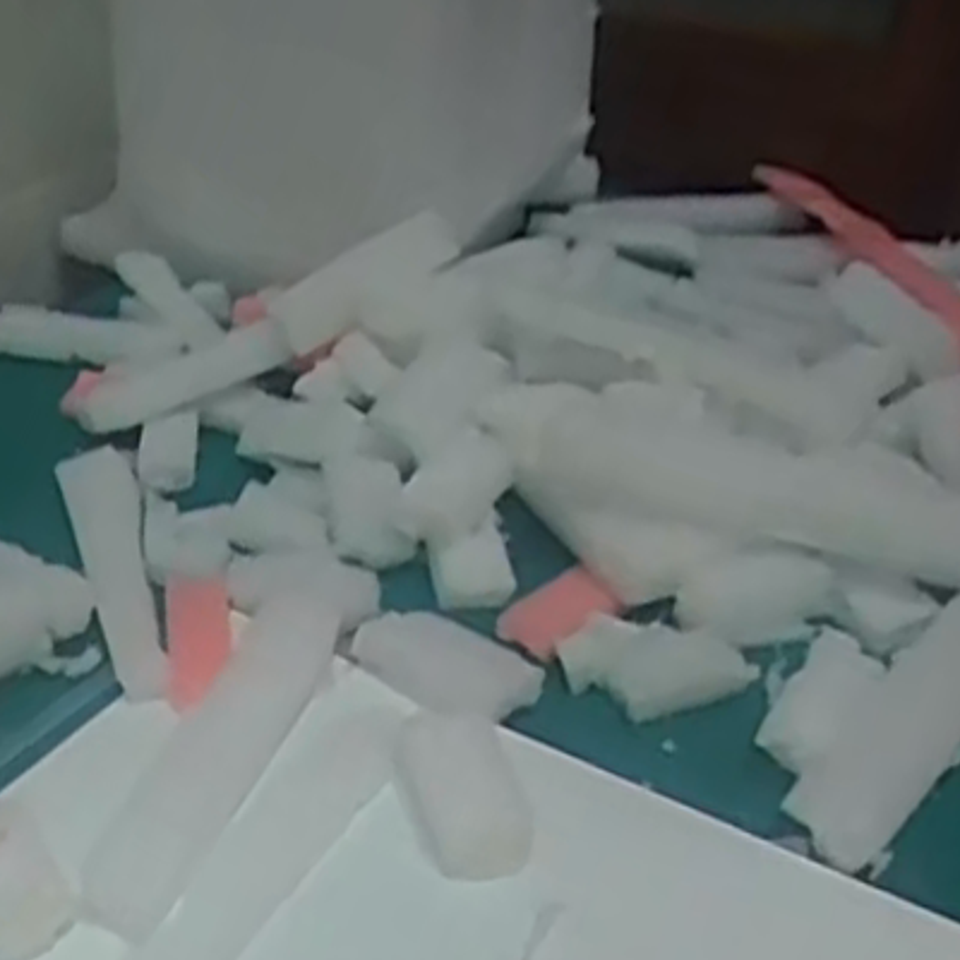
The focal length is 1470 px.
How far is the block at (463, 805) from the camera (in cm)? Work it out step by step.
Opposite edges: (425, 712), (498, 877)
True span ≈ 6.1 cm
Apparent span = sqrt((498 - 425)^2 + (877 - 712)^2) = 180 px
Depth = focal length * true span / apparent span = 1470 * 6.1 / 180 = 49.8 cm
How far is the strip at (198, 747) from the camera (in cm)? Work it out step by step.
Opposite edges: (320, 599), (98, 924)
True span ≈ 14.0 cm
Apparent span = sqrt((320 - 98)^2 + (924 - 599)^2) = 394 px
Depth = focal length * true span / apparent span = 1470 * 14.0 / 394 = 52.2 cm
